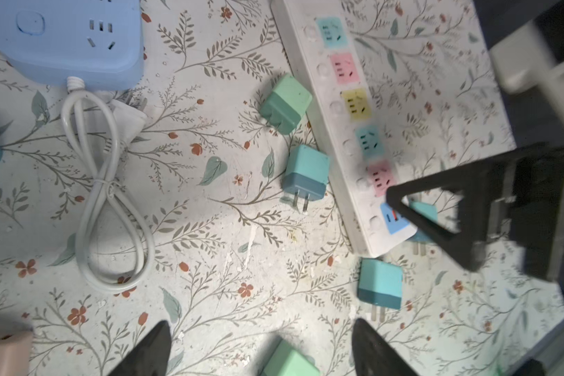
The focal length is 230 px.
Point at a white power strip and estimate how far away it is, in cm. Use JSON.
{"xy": [310, 21], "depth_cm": 26.2}
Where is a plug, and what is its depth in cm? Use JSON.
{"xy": [307, 167], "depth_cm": 24.0}
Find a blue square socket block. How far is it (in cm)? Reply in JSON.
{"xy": [379, 287], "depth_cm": 25.1}
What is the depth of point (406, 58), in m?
0.357
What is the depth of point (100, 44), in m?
0.184
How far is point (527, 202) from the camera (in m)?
0.134
